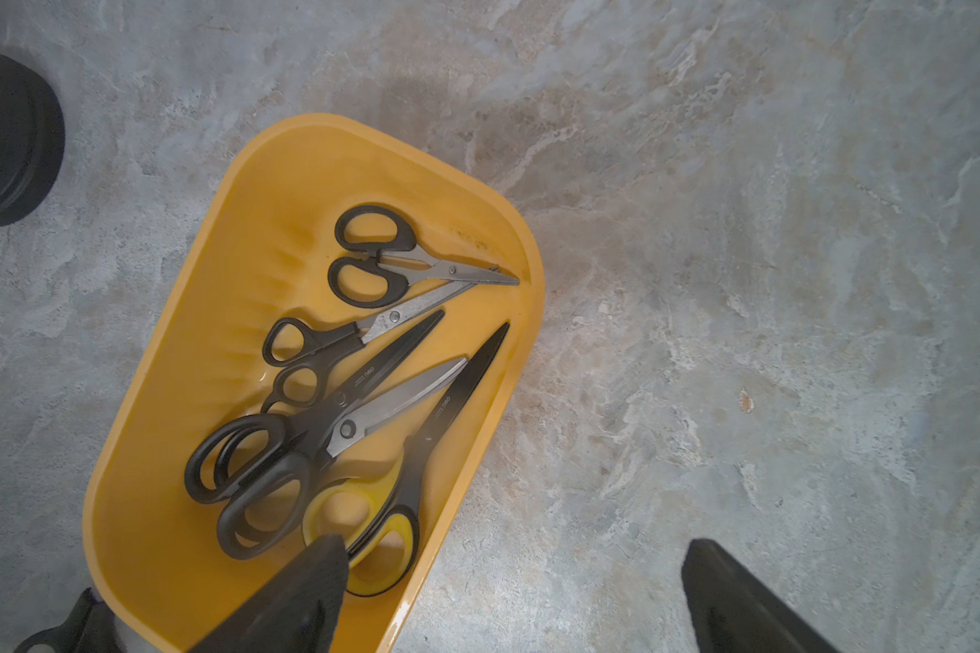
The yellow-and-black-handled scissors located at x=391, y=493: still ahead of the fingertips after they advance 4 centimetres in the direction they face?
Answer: yep
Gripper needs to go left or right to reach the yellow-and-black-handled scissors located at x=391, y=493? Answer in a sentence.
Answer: The lateral correction needed for the yellow-and-black-handled scissors located at x=391, y=493 is to the left.
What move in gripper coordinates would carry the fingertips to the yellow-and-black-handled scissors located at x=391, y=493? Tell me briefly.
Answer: Go 7.5 centimetres left, 8.9 centimetres down and 9.7 centimetres forward.
